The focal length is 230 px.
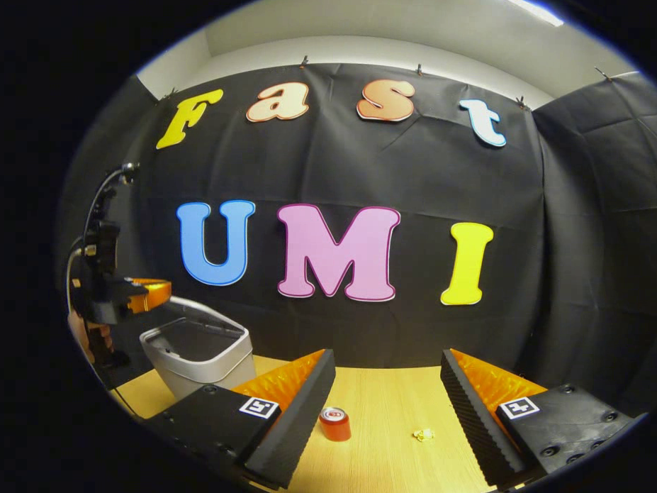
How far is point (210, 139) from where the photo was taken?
630 mm

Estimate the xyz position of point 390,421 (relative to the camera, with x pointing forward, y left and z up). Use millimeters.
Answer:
(375, -113, -482)

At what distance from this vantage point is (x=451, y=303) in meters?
0.636

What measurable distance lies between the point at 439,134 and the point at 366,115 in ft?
0.861

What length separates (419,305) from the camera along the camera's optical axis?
2.121 feet

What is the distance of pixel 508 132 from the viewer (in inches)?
23.48

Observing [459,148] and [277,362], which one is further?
[277,362]

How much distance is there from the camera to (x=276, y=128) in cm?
66.2

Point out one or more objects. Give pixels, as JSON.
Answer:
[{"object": "crumpled paper", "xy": [422, 435]}, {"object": "desk", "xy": [385, 462]}, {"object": "can", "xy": [334, 423]}, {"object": "bin", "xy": [200, 352]}]

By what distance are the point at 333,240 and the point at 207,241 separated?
0.433 metres

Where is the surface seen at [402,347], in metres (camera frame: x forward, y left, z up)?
(0.661, -0.235, -0.387)

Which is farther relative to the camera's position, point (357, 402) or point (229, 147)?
point (229, 147)

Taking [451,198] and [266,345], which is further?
[266,345]

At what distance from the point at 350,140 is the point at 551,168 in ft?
2.956

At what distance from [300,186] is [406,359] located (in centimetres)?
74.0

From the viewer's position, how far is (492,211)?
612 millimetres

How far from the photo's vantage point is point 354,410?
17.26 inches

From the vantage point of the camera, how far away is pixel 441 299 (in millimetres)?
639
